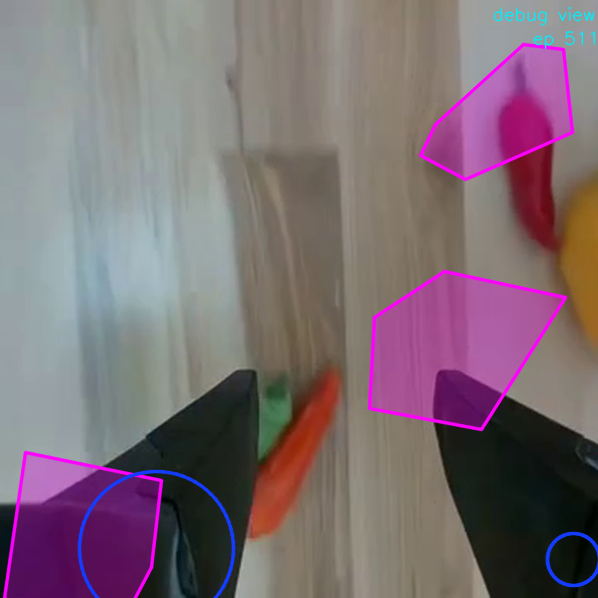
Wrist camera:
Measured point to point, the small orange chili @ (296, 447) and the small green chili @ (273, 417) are 0.5 inches apart.
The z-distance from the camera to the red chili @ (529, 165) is 7.0 inches.
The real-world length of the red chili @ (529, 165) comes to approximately 2.5 inches.
